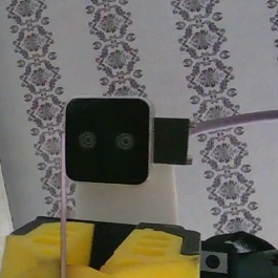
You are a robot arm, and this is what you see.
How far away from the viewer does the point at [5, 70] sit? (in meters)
0.677 m
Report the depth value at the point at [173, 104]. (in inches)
26.5 in
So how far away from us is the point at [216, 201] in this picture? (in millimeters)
686 mm
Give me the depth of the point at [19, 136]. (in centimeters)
68.4 cm
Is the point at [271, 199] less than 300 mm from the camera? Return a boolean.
False
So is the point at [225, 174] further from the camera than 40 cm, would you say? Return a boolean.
True
